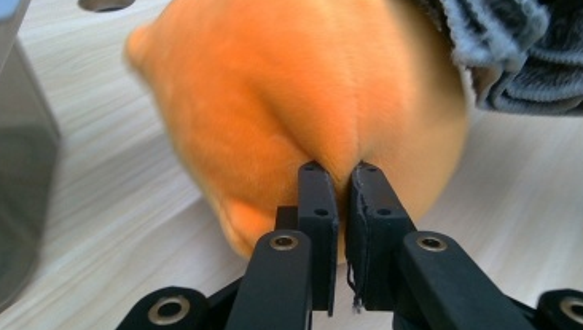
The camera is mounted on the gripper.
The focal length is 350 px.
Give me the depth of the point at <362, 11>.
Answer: approximately 118 millimeters
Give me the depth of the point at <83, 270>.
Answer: approximately 160 millimeters
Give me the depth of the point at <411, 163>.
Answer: approximately 123 millimeters
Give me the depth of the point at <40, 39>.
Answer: approximately 284 millimeters
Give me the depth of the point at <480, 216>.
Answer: approximately 189 millimeters
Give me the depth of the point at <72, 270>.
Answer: approximately 160 millimeters
